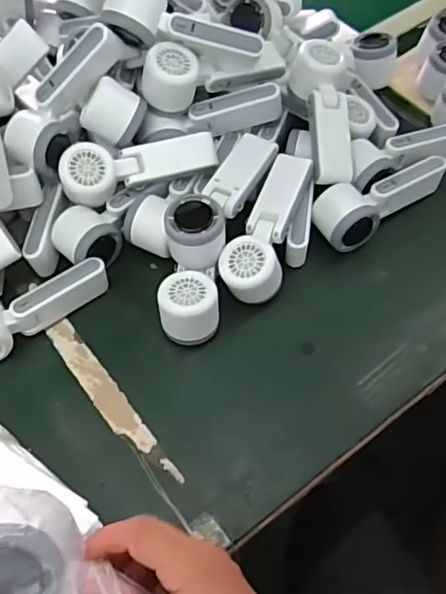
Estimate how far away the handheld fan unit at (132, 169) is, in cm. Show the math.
Edges: (58, 177), (216, 164)
Real size ≈ 17.3 cm
Apparent size = √((216 − 58)² + (177 − 164)²) = 159 px
Focal length ≈ 550 px
Depth = focal length × real size ÷ apparent size = 550 × 17.3 ÷ 159 = 59.8 cm
